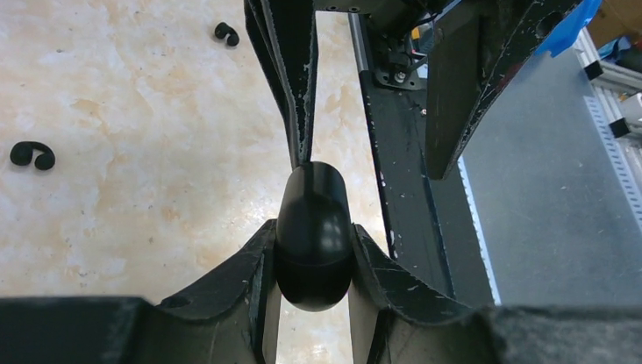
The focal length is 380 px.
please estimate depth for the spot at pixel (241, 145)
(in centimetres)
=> 35.6 centimetres.
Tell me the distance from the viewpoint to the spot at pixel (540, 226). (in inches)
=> 19.4 inches.
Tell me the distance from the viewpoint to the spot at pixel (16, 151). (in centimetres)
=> 26.3 centimetres.
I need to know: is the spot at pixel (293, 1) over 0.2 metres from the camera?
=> No.
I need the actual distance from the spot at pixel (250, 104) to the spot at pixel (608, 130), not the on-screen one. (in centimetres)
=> 64.8 centimetres.
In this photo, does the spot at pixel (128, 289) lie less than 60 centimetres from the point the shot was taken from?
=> Yes.
